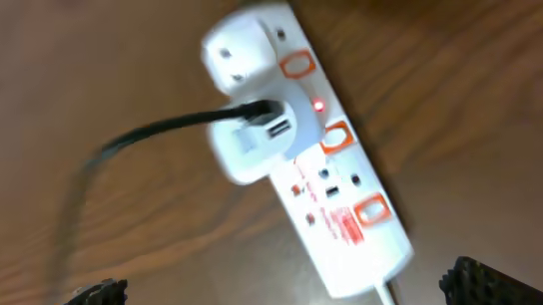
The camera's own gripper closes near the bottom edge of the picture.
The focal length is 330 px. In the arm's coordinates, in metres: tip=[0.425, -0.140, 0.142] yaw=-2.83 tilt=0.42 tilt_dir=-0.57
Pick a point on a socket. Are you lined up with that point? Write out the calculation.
Socket: pixel (342, 203)
Spot straight below the gripper: (328, 210)
Error right in the image ≈ 0.010 m
Error up in the image ≈ 0.005 m
Image right, in the arm's axes = (cos(yaw), sin(yaw)) = (cos(-2.83), sin(-2.83)) = (-0.952, -0.307)
Image up, in the arm's axes = (-sin(yaw), cos(yaw)) = (0.307, -0.952)
Move = error right × image right + error up × image up = 0.010 × (-0.952, -0.307) + 0.005 × (0.307, -0.952) = (-0.008, -0.008) m
Goal = tip + move = (0.425, -0.140) + (-0.008, -0.008) = (0.417, -0.148) m
Distance to move = √((-0.008)² + (-0.008)²) = 0.011 m
Lined up (within 0.02 m)? 0.011 < 0.02, so yes
